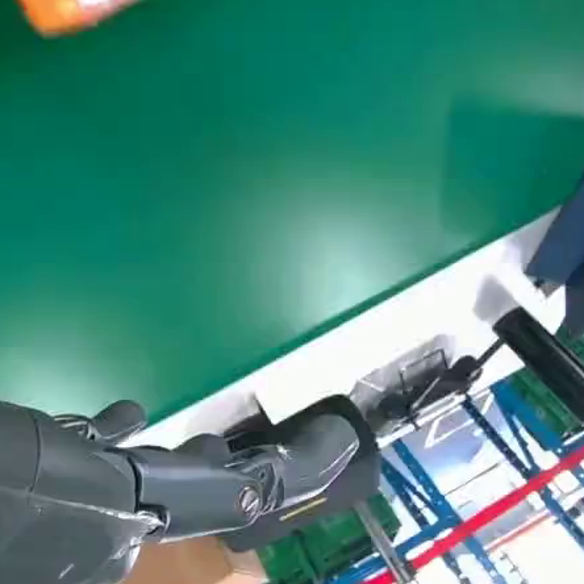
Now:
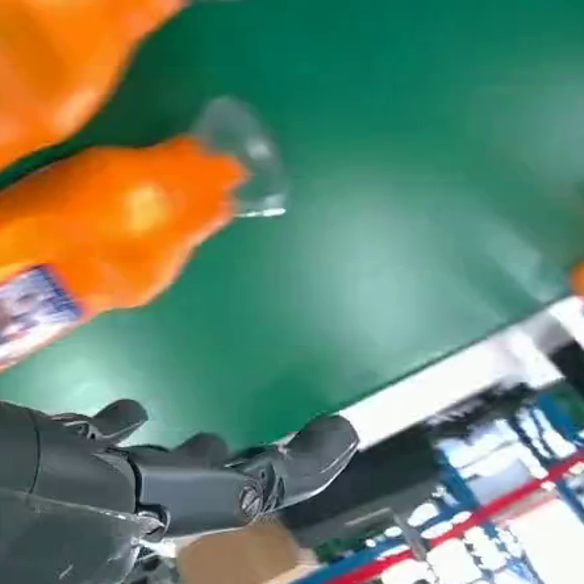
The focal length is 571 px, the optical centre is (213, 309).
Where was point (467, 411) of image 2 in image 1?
[415, 396]
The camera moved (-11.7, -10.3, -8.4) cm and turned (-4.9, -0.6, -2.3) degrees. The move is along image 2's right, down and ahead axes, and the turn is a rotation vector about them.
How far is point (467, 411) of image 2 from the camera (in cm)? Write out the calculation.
Same point in image 1: (415, 396)
Lens distortion: small
Without the rotation = (415, 396) rotated by (4.9, 0.6, 2.3) degrees = (417, 355)
Shift in y = 355 − 411 = -56 px
Pixels from centre = 355 − 309 = 46 px
Depth = (focal length × move down − pixels from centre × move ahead) ÷ shift = (571 × (-10.3) − 46 × (-8.4)) ÷ (-56) = (-5881.3 − (-386.4)) ÷ (-56) = -5494.9 ÷ (-56) = 98.1 cm
